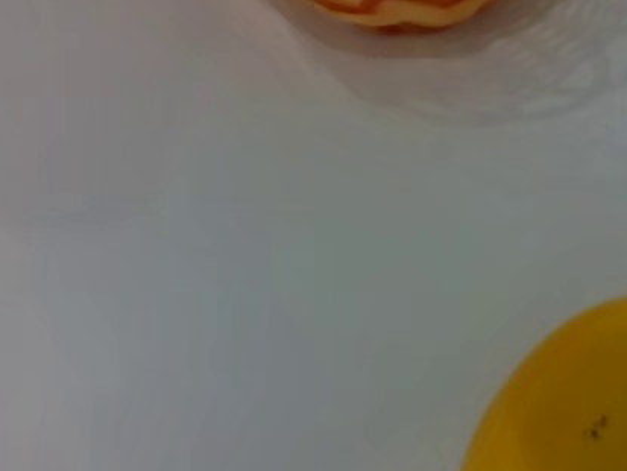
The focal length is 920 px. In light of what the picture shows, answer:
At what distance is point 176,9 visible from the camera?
300 mm

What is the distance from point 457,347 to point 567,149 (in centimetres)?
6.5

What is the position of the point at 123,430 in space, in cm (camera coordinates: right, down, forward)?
(-4.8, 5.0, 23.4)

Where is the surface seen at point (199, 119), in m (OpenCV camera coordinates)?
(-0.034, -0.035, 0.278)

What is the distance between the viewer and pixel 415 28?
0.916ft

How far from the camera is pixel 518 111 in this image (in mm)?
259

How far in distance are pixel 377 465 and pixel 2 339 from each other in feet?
0.36

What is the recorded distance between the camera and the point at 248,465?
0.734 feet

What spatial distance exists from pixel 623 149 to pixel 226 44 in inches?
4.85

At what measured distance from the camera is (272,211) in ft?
0.84

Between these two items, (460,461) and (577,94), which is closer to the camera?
(460,461)

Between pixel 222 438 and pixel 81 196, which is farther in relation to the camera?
pixel 81 196

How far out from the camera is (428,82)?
0.27 metres

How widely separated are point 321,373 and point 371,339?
0.01m

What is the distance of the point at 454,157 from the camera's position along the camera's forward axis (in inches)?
10.08

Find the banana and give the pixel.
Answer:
(573, 467)

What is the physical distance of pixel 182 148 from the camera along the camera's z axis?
27.4 centimetres
